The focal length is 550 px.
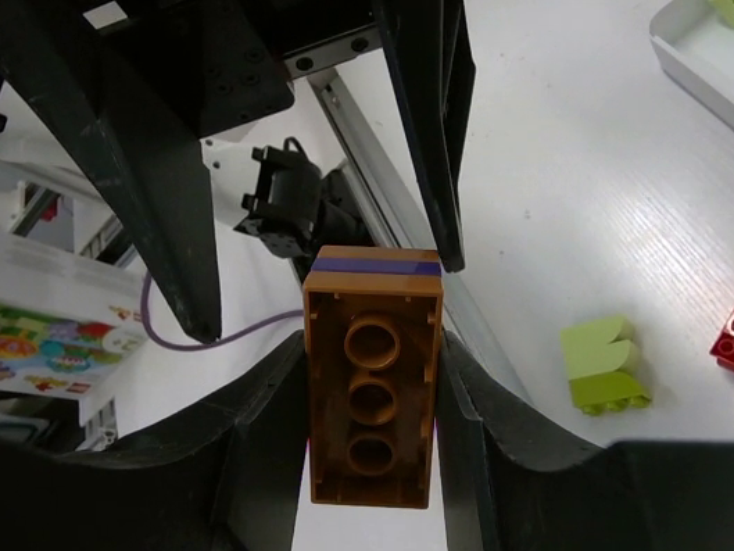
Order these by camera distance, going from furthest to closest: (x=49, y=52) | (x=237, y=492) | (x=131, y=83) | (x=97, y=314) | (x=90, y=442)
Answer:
1. (x=90, y=442)
2. (x=97, y=314)
3. (x=131, y=83)
4. (x=49, y=52)
5. (x=237, y=492)

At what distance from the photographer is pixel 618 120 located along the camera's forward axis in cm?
44.8

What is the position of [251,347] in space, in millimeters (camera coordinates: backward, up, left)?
(-662, -86, 137)

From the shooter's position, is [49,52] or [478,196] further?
[478,196]

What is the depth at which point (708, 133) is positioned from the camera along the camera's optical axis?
397 millimetres

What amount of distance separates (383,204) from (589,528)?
1.876 feet

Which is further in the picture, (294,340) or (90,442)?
(90,442)

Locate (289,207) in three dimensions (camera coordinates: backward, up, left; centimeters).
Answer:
(-49.1, 6.1, 6.9)

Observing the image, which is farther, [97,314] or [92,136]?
[97,314]

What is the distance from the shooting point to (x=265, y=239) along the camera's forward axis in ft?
1.679

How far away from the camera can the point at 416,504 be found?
143 millimetres

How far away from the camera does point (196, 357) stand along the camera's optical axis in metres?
0.729

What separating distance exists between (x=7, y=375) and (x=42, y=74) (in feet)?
2.592

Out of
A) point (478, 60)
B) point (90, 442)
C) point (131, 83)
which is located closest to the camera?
point (131, 83)

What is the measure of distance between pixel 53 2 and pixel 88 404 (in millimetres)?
873

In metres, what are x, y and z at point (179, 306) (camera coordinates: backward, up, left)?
(-0.151, -0.008, 0.051)

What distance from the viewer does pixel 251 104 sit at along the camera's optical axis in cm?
18.7

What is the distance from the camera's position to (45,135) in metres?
0.416

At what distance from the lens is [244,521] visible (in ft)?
0.263

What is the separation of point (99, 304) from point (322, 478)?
727mm

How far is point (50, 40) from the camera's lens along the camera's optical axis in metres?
0.128

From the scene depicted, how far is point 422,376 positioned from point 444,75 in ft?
0.274

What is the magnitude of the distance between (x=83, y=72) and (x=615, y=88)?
446 mm
